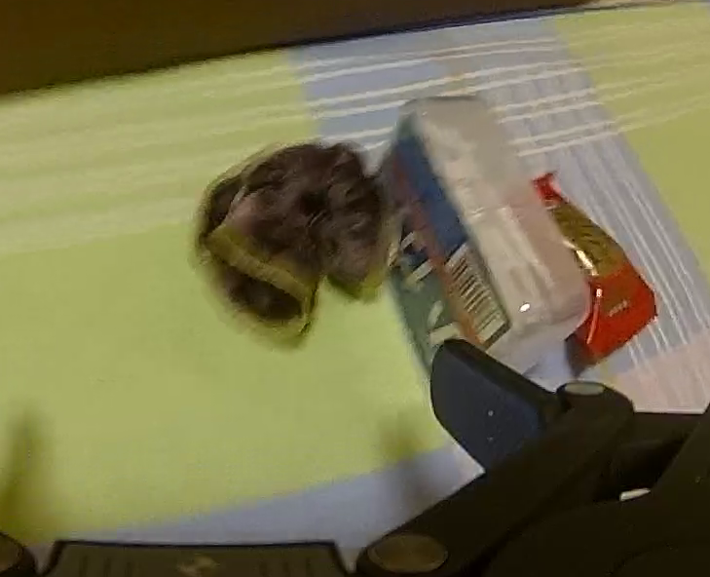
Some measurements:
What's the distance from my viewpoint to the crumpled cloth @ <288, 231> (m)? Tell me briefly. Roughly 0.212 m from the viewpoint.
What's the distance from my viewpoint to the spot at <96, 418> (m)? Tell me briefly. Roughly 0.207 m from the viewpoint.
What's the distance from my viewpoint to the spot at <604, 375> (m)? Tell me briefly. Roughly 0.262 m from the viewpoint.
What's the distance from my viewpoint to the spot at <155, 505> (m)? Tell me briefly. Roughly 0.201 m from the viewpoint.
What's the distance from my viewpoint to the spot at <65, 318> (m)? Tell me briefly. Roughly 0.217 m from the viewpoint.
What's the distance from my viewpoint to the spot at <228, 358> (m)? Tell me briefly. Roughly 0.227 m from the viewpoint.
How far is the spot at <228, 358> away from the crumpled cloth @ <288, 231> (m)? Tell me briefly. 0.046 m or so.
